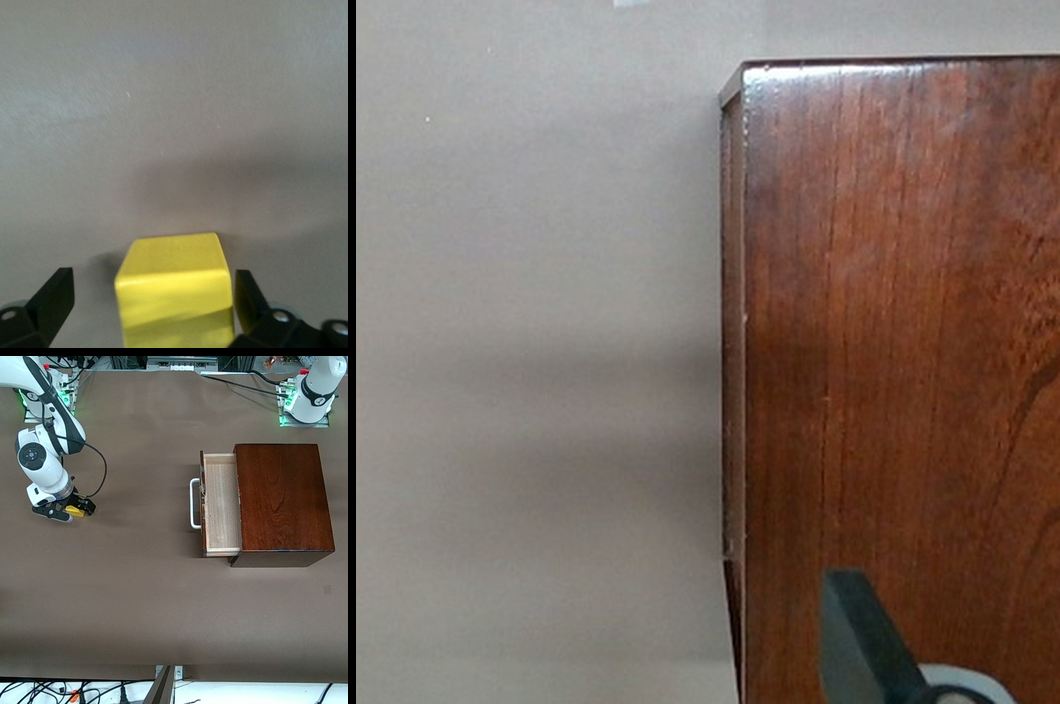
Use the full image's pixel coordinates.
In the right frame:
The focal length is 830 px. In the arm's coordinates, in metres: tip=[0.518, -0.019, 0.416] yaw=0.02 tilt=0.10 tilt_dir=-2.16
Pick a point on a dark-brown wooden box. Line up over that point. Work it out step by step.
Dark-brown wooden box: at (1005, 398)
Going straight down, the gripper lands at: (651, 261)
Gap right in the image ≈ 0.166 m
Gap up in the image ≈ -0.032 m
Image right, in the arm's axes = (cos(yaw), sin(yaw)) = (cos(0.02), sin(0.02)) = (1.000, 0.020)
Image up, in the arm's axes = (-sin(yaw), cos(yaw)) = (-0.020, 1.000)
Move = gap right × image right + gap up × image up = 0.166 × (1.000, 0.020) + (-0.032) × (-0.020, 1.000) = (0.167, -0.029) m
New position = tip + move = (0.518, -0.019) + (0.167, -0.029) = (0.685, -0.048) m
Length of the move = √(0.167² + (-0.029)²) = 0.169 m
Lined up to begin with (within 0.02 m)? 0.169 ≥ 0.02, so no
